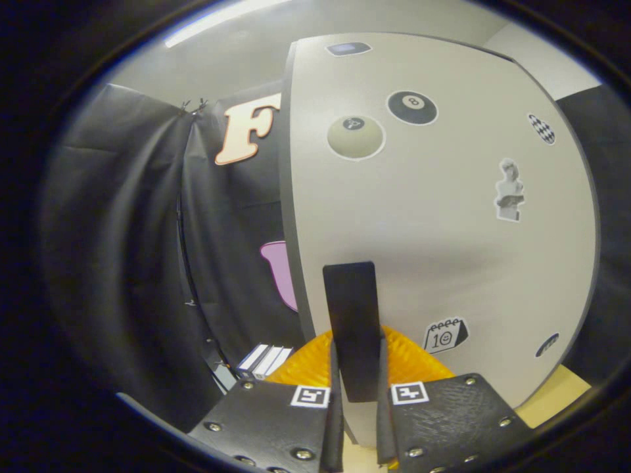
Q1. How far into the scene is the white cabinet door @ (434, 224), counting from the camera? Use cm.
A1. Maybe 12.9 centimeters.

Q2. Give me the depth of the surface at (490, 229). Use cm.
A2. It's 12.0 centimeters away.

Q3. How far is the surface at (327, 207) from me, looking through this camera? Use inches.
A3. It's roughly 5.6 inches from the lens.

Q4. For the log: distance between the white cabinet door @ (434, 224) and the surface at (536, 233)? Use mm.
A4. 104 millimeters or so.

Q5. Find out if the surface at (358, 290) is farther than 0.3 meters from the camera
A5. no

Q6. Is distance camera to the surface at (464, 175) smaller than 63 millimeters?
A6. no

